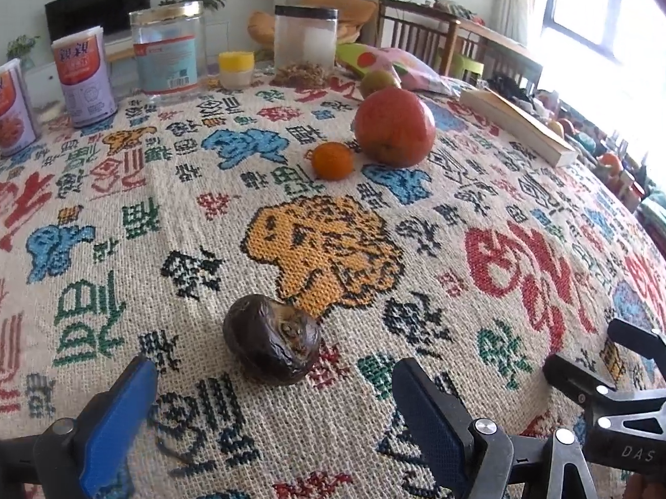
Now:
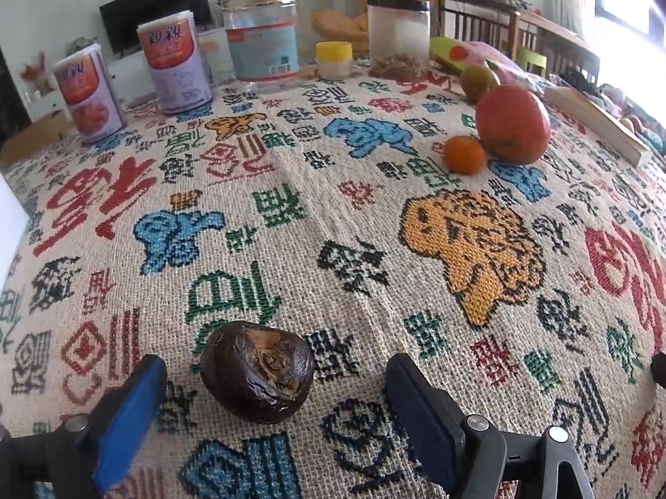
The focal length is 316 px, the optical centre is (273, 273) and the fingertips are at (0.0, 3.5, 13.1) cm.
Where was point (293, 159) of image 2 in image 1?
[165, 172]
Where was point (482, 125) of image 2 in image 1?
[359, 129]
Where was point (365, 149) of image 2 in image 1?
[235, 160]
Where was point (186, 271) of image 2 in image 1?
[59, 280]
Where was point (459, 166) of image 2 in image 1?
[324, 172]
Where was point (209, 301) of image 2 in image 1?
[72, 306]
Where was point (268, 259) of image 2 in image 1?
[121, 269]
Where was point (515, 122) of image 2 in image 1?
[392, 125]
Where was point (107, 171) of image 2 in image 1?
[15, 186]
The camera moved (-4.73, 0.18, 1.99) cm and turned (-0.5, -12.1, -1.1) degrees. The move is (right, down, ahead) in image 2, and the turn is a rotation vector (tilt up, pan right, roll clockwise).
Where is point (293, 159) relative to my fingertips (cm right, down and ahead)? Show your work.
Same point in image 1: (165, 172)
Lens distortion: too large to triangulate
Depth ≈ 21.6 cm
Right of the camera ≈ 1.4 cm
Down from the camera ≈ -8.2 cm
Offset = (right, down, depth) - fingertips = (1.4, -8.2, 21.6) - (0.0, 3.5, 13.1) = (1.4, -11.7, 8.5) cm
Between the fingers? no
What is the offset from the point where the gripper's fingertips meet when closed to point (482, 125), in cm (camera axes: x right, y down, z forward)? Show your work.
Same point in image 1: (359, 129)
Lens distortion: too large to triangulate
Depth ≈ 18.5 cm
Right of the camera ≈ 16.2 cm
Down from the camera ≈ -11.5 cm
Offset = (right, down, depth) - fingertips = (16.2, -11.5, 18.5) - (0.0, 3.5, 13.1) = (16.2, -15.0, 5.4) cm
Between the fingers? no
